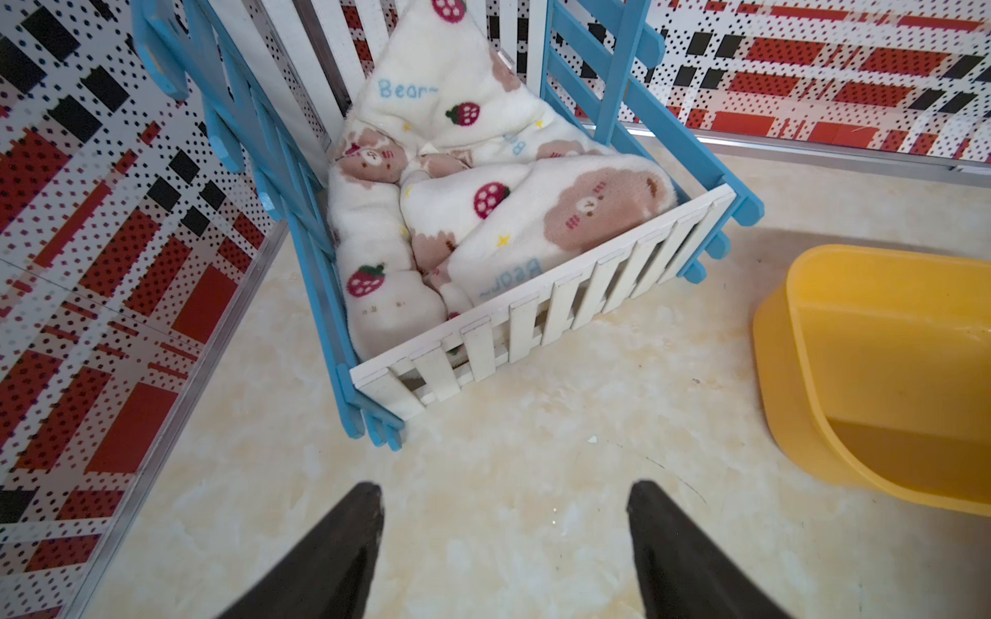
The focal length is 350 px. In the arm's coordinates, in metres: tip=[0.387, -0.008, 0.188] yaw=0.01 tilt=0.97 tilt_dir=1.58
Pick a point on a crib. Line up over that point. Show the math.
Crib: at (387, 388)
Going straight down, the gripper lands at: (499, 506)
Offset right in the image: about -0.067 m
Offset up in the image: about 0.058 m
Image right, in the arm's axes = (cos(yaw), sin(yaw)) = (cos(0.01), sin(0.01)) = (1.000, 0.010)
Image up, in the arm's axes = (-sin(yaw), cos(yaw)) = (-0.010, 1.000)
Move = offset right * image right + offset up * image up = -0.067 * (1.000, 0.010) + 0.058 * (-0.010, 1.000) = (-0.068, 0.057) m
New position = tip + move = (0.387, -0.008) + (-0.068, 0.057) = (0.319, 0.049) m
Length of the move = sqrt((-0.068)^2 + 0.057^2) = 0.089 m
Lined up to begin with (within 0.02 m)? 0.089 >= 0.02, so no
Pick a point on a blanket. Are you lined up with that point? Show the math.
Blanket: at (473, 190)
Going straight down, the gripper lands at: (499, 506)
Offset right in the image: about -0.021 m
Offset up in the image: about 0.210 m
Image right, in the arm's axes = (cos(yaw), sin(yaw)) = (cos(0.01), sin(0.01)) = (1.000, 0.010)
Image up, in the arm's axes = (-sin(yaw), cos(yaw)) = (-0.010, 1.000)
Move = offset right * image right + offset up * image up = -0.021 * (1.000, 0.010) + 0.210 * (-0.010, 1.000) = (-0.023, 0.210) m
New position = tip + move = (0.387, -0.008) + (-0.023, 0.210) = (0.364, 0.202) m
Length of the move = sqrt((-0.023)^2 + 0.210^2) = 0.211 m
Lined up (within 0.02 m)? 0.211 >= 0.02, so no
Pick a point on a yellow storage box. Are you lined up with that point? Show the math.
Yellow storage box: at (872, 329)
Going straight down, the gripper lands at: (499, 506)
Offset right in the image: about 0.319 m
Offset up in the image: about 0.124 m
Image right, in the arm's axes = (cos(yaw), sin(yaw)) = (cos(0.01), sin(0.01)) = (1.000, 0.010)
Image up, in the arm's axes = (-sin(yaw), cos(yaw)) = (-0.010, 1.000)
Move = offset right * image right + offset up * image up = 0.319 * (1.000, 0.010) + 0.124 * (-0.010, 1.000) = (0.318, 0.127) m
New position = tip + move = (0.387, -0.008) + (0.318, 0.127) = (0.705, 0.119) m
Length of the move = sqrt(0.318^2 + 0.127^2) = 0.342 m
Lined up (within 0.02 m)? 0.342 >= 0.02, so no
